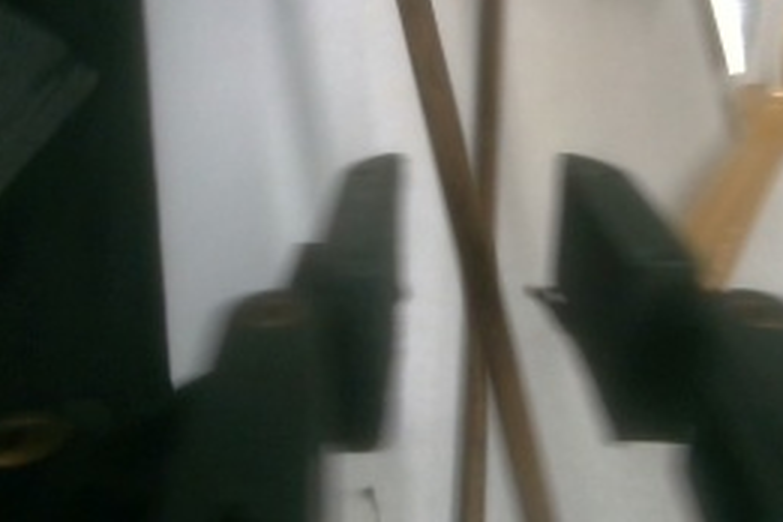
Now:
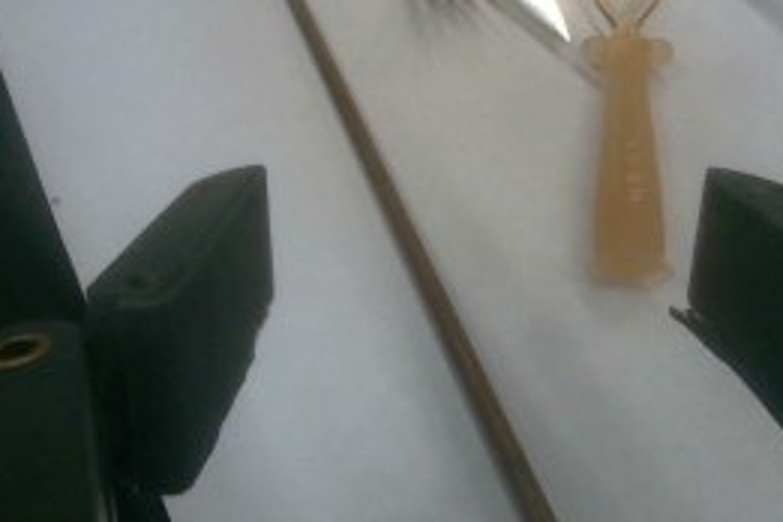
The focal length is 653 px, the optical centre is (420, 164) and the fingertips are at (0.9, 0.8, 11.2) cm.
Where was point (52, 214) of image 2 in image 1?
out of view
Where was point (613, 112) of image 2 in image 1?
[733, 175]
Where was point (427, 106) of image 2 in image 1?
[567, 59]
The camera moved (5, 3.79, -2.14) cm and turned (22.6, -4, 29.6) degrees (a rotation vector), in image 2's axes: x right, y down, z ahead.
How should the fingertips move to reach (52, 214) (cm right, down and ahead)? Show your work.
Match in image 1: out of view, so can't triangulate
Estimated depth ≈ 19.0 cm
Right of the camera = (x - centre x) × depth / focal length = (52 - 420) × 19.0 / 653 = -10.7 cm
Down from the camera = (y - centre y) × depth / focal length = (214 - 164) × 19.0 / 653 = 1.5 cm
Offset = (right, down, depth) - fingertips = (-10.7, 1.5, 19.0) - (0.9, 0.8, 11.2) = (-11.6, 0.7, 7.8) cm
Between the fingers? no
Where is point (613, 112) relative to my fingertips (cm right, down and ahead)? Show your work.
Match in image 1: (733, 175)
Lens distortion: small
With the camera's turn undone = (733, 175) rotated by (-22.6, 4, -29.6) degrees = (832, 252)
Shift in x = 832 - 613 = 219 px
Pixels from centre = 832 - 420 = 412 px
Depth = (focal length × move right - pixels from centre × move ahead) / shift = (653 × 5 - 412 × (-2.14)) / 219 = (3265 - (-881.68)) / 219 = 4146.68 / 219 = 18.9 cm
Right of the camera = (x - centre x) × depth / focal length = (613 - 420) × 18.9 / 653 = 5.6 cm
Down from the camera = (y - centre y) × depth / focal length = (112 - 164) × 18.9 / 653 = -1.5 cm
Offset = (right, down, depth) - fingertips = (5.6, -1.5, 18.9) - (0.9, 0.8, 11.2) = (4.7, -2.3, 7.7) cm
Between the fingers? no
